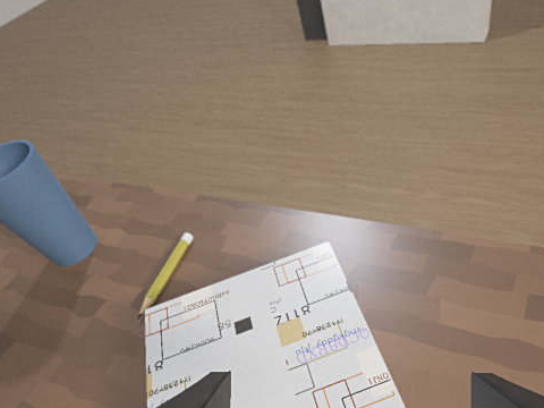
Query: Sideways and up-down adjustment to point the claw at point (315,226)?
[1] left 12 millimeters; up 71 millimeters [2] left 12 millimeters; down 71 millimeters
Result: 1
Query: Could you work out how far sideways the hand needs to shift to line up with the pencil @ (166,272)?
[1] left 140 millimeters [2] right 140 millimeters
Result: 1
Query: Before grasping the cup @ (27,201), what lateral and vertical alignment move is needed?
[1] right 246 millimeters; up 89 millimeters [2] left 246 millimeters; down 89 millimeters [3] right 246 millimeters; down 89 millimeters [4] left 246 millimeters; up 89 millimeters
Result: 4
